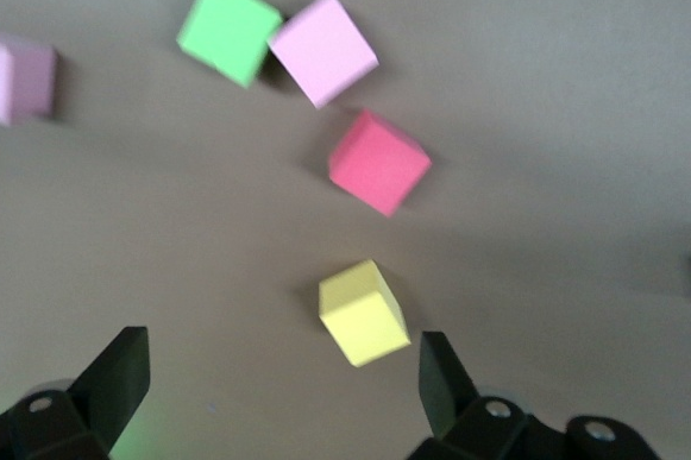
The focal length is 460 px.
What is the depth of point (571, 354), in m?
0.499
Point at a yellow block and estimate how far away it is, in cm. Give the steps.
Position in the image: (364, 310)
Edges: (340, 273), (381, 357)
Apparent size = sqrt((381 - 340)^2 + (357 - 273)^2) = 93 px
True size: about 8.8 cm
Distance from the camera = focal length * true size / apparent size = 460 * 8.8 / 93 = 43.5 cm
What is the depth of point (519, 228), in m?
0.456
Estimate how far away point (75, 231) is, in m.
0.466
